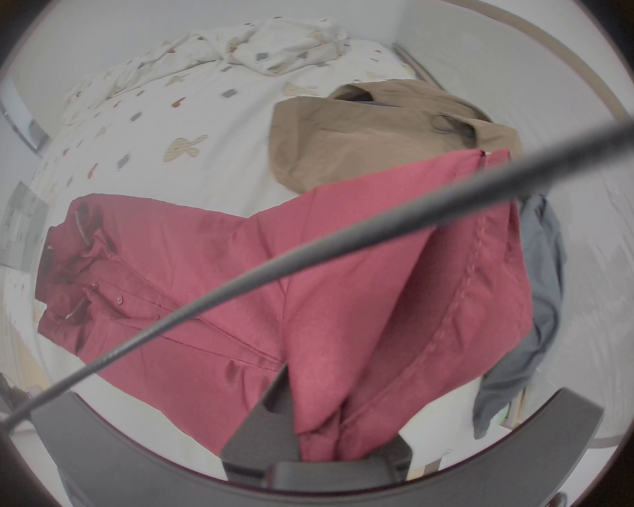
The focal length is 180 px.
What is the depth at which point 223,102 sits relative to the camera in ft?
0.959

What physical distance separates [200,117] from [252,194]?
25.4 centimetres

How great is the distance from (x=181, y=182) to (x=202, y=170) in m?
0.038

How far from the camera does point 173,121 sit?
0.267 m

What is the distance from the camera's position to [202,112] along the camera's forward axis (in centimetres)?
27.9

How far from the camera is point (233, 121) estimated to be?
0.273 meters

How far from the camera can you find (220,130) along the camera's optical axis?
264mm

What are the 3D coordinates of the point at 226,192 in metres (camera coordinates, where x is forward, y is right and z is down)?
(0.229, -0.127, -0.086)

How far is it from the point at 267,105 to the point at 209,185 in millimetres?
219

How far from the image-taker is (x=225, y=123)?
271 mm

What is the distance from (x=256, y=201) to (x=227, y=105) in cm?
27.6

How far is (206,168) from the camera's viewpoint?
0.238 meters

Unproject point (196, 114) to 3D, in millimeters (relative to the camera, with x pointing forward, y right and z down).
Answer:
(277, -258, -299)

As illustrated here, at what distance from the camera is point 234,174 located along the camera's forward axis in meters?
0.239

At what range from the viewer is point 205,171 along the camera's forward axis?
0.237 meters

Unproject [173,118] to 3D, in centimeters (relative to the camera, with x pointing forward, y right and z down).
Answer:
(27.0, -31.8, -30.3)
